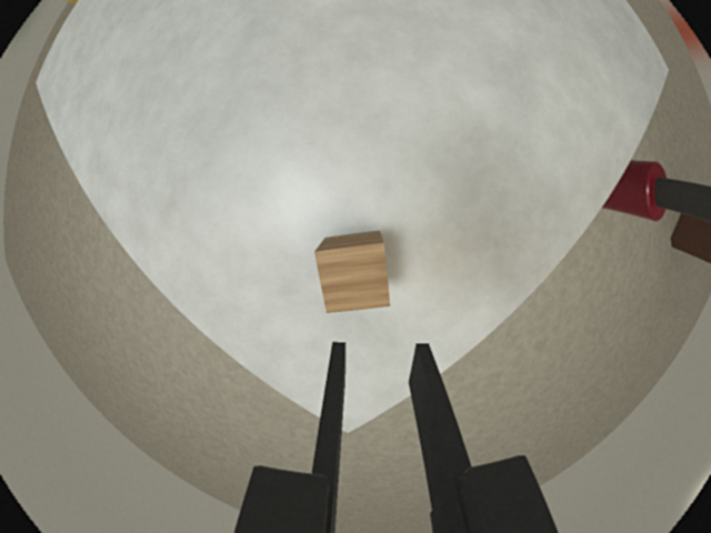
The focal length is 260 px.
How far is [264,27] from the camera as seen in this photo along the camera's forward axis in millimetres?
164

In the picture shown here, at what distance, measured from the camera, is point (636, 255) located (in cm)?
99.3

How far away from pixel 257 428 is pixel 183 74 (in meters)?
1.988

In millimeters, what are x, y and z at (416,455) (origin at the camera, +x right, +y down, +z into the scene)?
(465, 1454, 1553)

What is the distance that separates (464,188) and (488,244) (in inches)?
2.38

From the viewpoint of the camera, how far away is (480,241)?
0.226 m

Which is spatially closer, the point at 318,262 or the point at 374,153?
the point at 318,262

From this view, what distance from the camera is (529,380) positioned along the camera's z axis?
4.246 feet

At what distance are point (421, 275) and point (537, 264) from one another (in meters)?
0.135

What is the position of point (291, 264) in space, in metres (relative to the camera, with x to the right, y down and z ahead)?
(-0.061, -0.002, 0.241)

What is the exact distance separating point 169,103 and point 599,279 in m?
1.926

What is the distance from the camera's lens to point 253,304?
10.10 inches

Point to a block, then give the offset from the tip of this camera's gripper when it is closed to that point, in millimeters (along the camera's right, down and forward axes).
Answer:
[353,272], offset (-11, -34, 90)

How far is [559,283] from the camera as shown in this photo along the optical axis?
42.54 inches

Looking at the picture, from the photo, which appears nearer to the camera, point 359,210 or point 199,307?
point 359,210

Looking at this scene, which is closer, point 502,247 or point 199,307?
point 502,247

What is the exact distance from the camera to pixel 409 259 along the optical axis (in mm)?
235

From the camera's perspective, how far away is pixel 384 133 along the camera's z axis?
0.200m
